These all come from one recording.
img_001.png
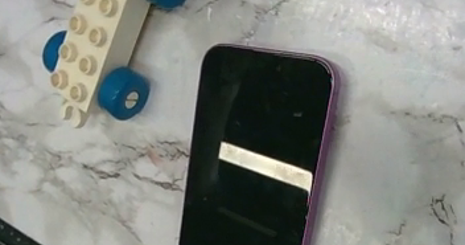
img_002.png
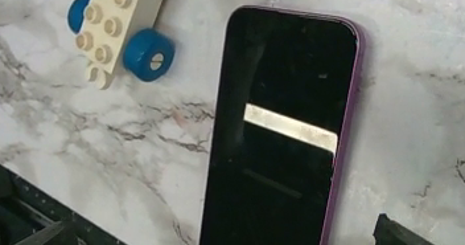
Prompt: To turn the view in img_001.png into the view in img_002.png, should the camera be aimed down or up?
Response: down

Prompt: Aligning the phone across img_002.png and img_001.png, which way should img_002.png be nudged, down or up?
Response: down

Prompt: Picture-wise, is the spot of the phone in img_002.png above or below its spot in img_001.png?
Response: above

